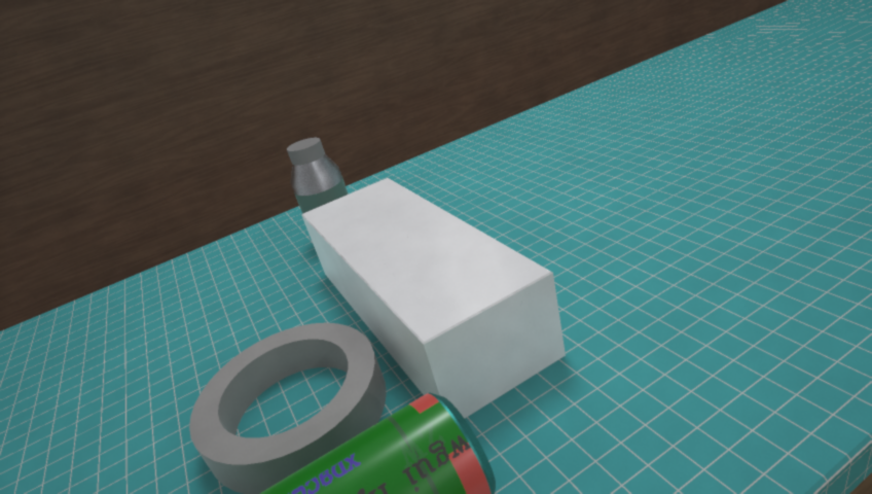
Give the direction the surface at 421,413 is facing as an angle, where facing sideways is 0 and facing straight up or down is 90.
83 degrees

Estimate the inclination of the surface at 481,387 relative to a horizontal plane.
90 degrees

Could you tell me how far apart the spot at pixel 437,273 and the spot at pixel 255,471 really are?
5.4 inches

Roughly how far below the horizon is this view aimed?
29 degrees

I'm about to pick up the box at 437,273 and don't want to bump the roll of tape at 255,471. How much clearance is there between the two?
0.4 inches

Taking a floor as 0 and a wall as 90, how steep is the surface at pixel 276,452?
1 degree

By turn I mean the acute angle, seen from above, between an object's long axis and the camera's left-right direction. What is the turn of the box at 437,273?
61 degrees

